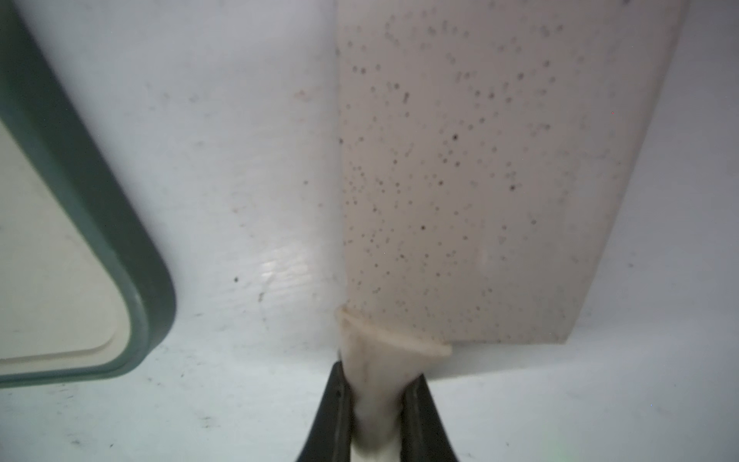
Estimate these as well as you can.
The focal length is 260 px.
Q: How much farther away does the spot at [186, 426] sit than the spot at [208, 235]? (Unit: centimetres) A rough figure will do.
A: 4cm
